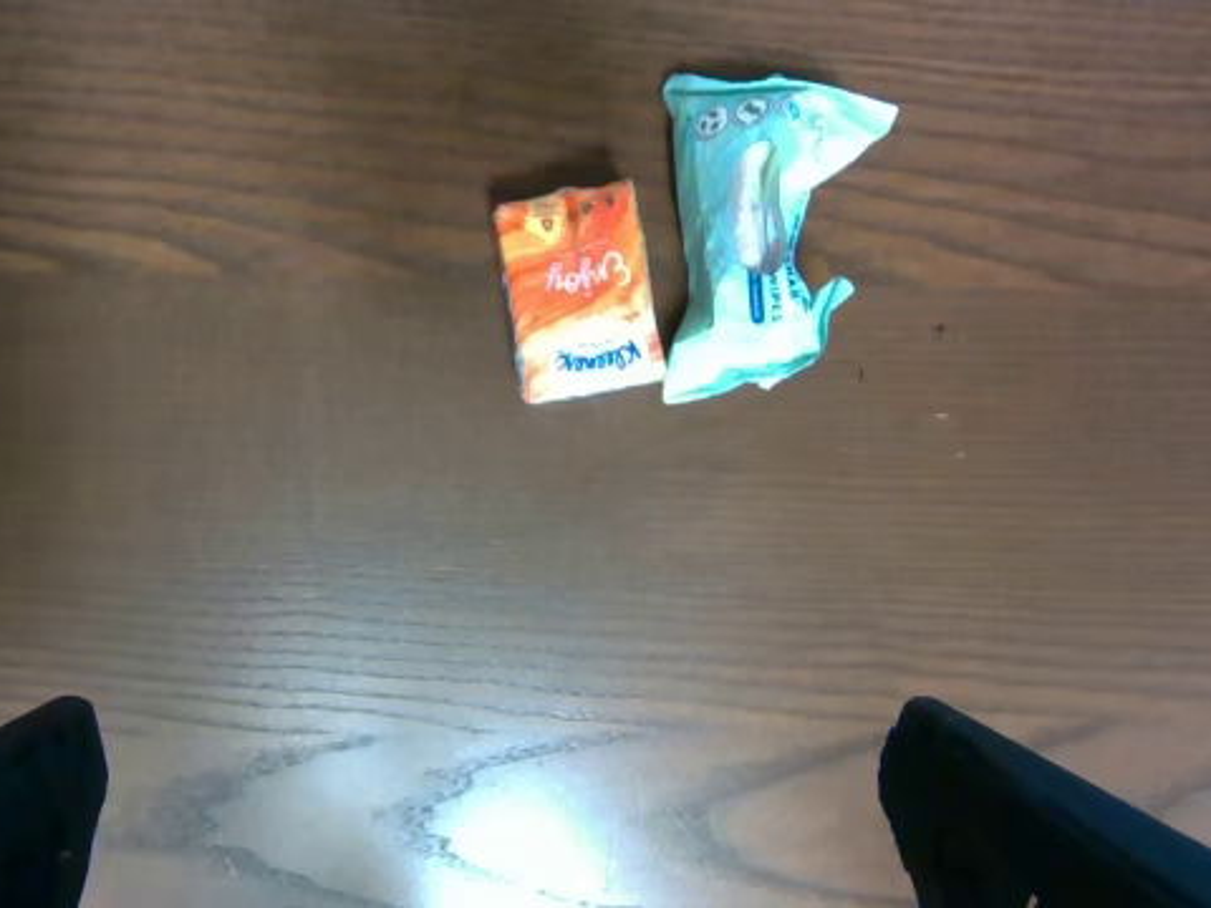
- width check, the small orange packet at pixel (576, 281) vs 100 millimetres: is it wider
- no
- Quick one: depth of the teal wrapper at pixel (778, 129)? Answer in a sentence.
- The teal wrapper at pixel (778, 129) has a depth from the camera of 284 millimetres.
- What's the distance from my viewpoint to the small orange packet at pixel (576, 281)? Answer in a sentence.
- The small orange packet at pixel (576, 281) sits 291 millimetres from the camera.
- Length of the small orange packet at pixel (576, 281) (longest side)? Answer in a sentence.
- The maximum extent of the small orange packet at pixel (576, 281) is roughly 75 millimetres.
